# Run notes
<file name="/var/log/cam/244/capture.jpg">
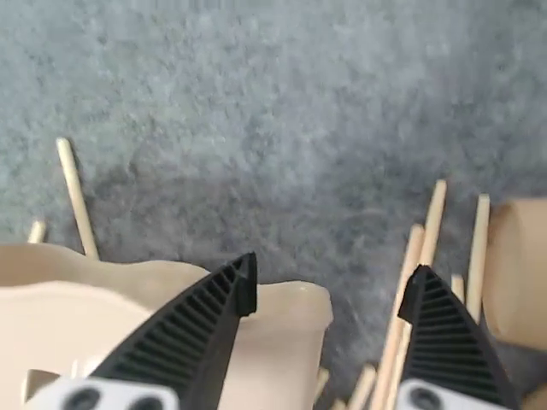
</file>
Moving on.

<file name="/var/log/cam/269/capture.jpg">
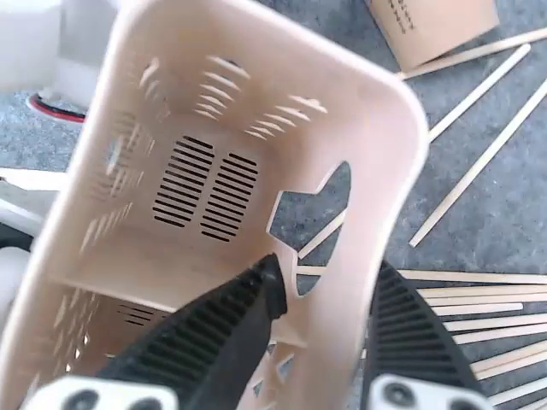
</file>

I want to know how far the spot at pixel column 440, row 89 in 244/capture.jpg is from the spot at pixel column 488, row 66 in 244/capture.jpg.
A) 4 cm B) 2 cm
B

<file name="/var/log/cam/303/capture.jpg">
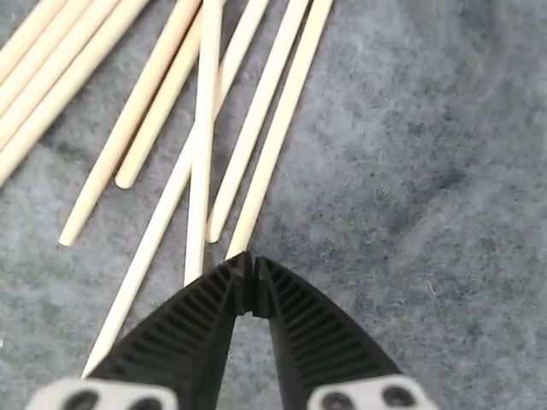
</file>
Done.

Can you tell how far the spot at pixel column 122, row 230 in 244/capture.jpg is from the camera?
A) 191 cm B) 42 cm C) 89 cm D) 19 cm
D

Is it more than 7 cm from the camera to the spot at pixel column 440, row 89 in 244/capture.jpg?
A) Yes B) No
A

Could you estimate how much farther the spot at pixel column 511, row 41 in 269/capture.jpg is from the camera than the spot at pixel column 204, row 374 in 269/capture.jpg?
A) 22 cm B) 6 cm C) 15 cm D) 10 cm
A

